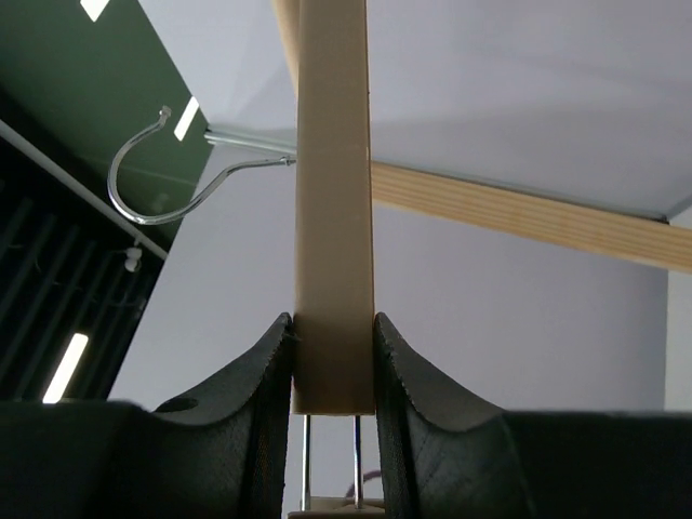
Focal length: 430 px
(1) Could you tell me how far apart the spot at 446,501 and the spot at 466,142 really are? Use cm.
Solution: 77.1 centimeters.
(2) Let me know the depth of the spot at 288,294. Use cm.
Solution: 82.2 centimeters.
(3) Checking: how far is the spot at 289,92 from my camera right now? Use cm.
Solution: 75.6 centimeters.
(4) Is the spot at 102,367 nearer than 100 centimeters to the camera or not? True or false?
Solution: False.
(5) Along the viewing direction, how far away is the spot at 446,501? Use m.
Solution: 0.052 meters.
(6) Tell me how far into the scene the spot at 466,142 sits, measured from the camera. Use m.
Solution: 0.755 meters.
